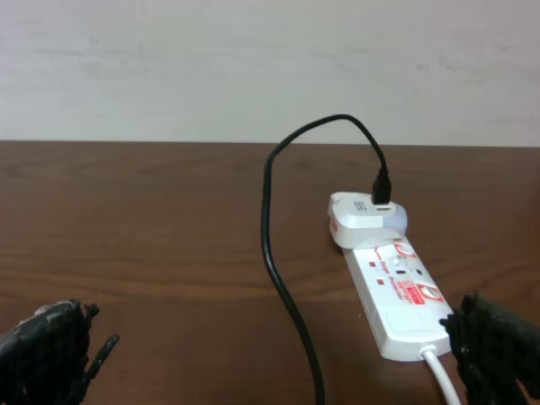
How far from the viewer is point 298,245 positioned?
38.8cm

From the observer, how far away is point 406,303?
29.0 centimetres

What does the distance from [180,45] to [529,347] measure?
22.08 inches

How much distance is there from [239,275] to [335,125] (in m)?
0.365

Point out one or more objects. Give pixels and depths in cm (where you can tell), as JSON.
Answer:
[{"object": "cable", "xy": [270, 262]}, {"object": "socket", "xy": [397, 289], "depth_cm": 30.2}]

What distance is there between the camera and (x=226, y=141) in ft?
2.028

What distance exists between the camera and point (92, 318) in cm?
29.5

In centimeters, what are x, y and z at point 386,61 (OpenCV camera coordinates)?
(18.0, -21.9, 56.6)

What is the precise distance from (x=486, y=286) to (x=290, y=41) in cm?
41.2

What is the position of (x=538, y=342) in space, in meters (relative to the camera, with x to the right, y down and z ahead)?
(0.049, 0.026, 0.067)

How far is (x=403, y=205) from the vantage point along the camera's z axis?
1.534 ft

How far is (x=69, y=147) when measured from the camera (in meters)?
0.576

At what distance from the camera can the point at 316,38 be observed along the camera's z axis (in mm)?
541

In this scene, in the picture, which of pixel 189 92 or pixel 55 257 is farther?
pixel 189 92

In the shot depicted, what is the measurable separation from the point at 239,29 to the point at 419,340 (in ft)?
1.523

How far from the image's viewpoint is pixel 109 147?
583mm

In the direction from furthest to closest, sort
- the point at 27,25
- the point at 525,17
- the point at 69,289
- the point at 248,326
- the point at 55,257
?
the point at 525,17 > the point at 27,25 > the point at 55,257 > the point at 69,289 > the point at 248,326

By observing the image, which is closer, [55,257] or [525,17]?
[55,257]
